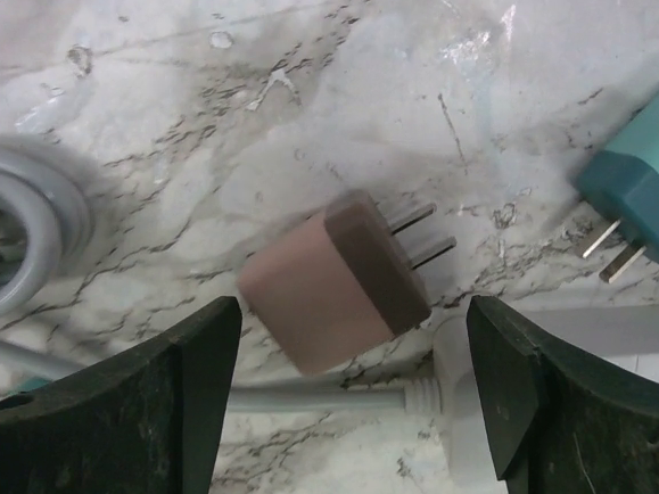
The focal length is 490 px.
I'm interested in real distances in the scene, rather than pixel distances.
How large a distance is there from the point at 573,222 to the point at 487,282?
3.5 cm

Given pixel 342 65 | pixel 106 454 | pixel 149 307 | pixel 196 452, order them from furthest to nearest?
pixel 149 307
pixel 342 65
pixel 196 452
pixel 106 454

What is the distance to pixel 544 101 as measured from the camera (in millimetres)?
146

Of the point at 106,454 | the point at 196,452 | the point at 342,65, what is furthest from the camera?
the point at 342,65

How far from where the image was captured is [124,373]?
0.091 meters

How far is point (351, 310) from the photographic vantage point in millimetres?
141

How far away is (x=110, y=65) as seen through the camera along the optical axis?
150 millimetres

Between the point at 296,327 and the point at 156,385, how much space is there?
0.056 metres

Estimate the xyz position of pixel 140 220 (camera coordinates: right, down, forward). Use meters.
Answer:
(-0.060, -0.009, 0.164)

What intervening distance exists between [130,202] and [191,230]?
0.021 meters

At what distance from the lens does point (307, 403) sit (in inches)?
7.00

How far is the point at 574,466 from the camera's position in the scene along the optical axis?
72mm

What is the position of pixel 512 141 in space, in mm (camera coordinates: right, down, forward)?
(58, -33, 151)

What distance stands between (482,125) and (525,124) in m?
0.014

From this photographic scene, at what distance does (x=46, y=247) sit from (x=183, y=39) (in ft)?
0.228

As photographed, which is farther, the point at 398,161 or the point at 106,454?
the point at 398,161

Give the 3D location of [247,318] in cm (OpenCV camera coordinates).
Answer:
(-2.8, 2.4, 17.3)

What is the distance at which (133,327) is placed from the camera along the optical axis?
17.6 cm

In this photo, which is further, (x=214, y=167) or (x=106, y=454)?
(x=214, y=167)

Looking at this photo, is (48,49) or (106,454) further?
(48,49)

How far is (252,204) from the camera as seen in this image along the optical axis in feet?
0.528

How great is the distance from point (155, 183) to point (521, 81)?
0.118 meters

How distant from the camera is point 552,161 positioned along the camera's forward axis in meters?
0.152
